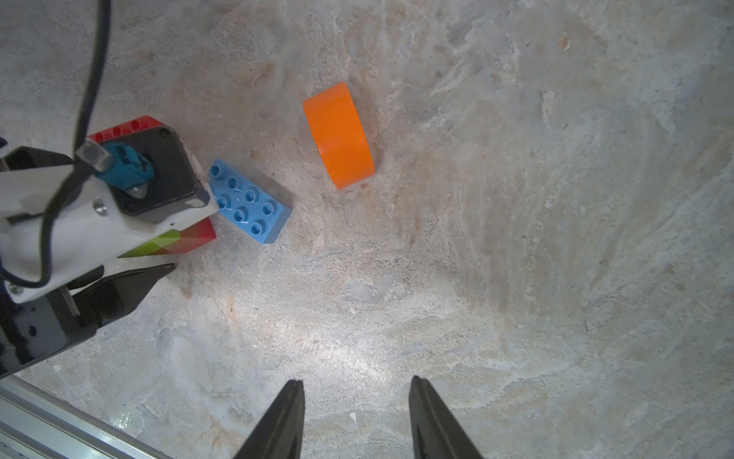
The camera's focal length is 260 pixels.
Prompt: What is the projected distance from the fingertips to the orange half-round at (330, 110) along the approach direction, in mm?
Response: Approx. 121 mm

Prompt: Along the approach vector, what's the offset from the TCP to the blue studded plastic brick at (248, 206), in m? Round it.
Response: Approx. 0.12 m

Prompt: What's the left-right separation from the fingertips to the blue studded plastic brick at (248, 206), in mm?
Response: Left 82 mm

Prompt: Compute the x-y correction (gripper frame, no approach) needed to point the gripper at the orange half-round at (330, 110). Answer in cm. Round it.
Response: Left 2 cm and up 8 cm

